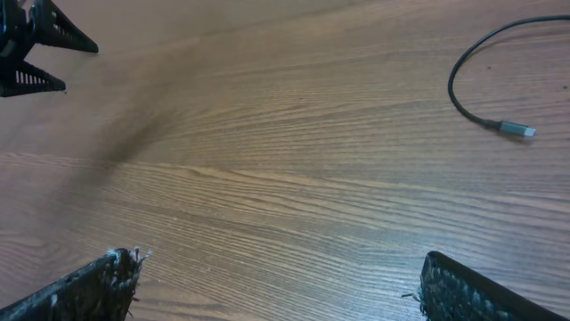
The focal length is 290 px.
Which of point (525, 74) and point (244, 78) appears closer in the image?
point (525, 74)

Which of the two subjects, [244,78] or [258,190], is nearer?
[258,190]

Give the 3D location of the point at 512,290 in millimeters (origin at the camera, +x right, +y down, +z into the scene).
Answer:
(181, 103, 225)

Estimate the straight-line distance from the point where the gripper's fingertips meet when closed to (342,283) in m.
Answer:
0.204

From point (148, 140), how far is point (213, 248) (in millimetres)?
285

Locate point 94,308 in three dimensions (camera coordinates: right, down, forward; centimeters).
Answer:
(-4.9, 3.9, 7.5)

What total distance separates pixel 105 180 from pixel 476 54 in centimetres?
60.5

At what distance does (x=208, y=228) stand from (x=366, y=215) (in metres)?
0.194

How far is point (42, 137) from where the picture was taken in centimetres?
70.9

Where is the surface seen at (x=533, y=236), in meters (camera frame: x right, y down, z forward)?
(0.210, 0.065, 0.239)

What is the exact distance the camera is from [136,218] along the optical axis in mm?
425

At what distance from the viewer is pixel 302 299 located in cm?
27.8

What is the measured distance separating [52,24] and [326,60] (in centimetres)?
37.1

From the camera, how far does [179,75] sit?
63.2 cm

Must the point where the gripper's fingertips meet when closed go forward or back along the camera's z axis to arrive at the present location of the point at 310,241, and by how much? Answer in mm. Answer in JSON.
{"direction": "forward", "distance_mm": 213}

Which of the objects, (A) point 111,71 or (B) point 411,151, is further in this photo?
(A) point 111,71

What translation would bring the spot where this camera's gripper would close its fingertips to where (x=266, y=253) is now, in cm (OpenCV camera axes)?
(-1.7, 6.9, 22.4)

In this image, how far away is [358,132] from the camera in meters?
0.366

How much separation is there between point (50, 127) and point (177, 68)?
383 millimetres

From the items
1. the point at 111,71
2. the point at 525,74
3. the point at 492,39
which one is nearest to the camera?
the point at 525,74

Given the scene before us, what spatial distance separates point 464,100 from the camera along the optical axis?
336 millimetres

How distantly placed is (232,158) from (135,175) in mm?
186

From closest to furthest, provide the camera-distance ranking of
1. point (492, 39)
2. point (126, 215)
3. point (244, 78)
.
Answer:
point (492, 39)
point (126, 215)
point (244, 78)

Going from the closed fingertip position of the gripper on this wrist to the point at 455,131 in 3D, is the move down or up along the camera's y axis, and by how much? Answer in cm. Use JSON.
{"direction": "up", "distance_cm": 6.5}

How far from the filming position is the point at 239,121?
465 mm

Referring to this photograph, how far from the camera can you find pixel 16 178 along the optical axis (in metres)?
0.634

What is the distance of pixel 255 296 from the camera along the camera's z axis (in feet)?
0.971
